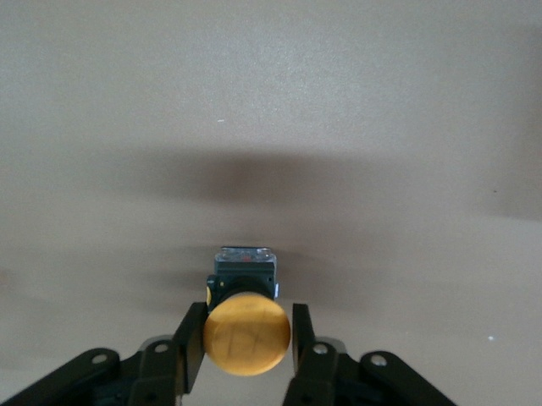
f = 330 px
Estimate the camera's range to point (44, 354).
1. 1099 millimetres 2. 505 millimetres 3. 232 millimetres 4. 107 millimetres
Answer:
3
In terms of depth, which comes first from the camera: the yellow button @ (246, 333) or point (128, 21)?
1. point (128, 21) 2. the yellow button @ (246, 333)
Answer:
2
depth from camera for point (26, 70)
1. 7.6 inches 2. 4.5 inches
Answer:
1
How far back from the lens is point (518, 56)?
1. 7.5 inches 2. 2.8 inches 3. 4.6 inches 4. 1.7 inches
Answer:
1
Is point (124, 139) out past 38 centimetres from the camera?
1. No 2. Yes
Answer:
1
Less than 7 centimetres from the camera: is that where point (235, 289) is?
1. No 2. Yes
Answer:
1
